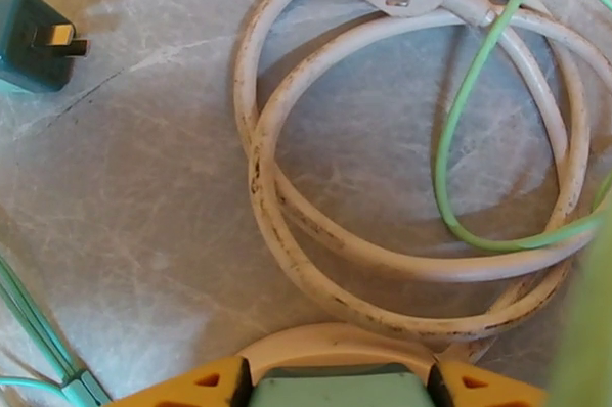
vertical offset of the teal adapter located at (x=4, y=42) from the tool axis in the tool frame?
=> up 0.073m
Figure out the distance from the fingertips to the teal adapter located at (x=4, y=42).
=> 0.129m
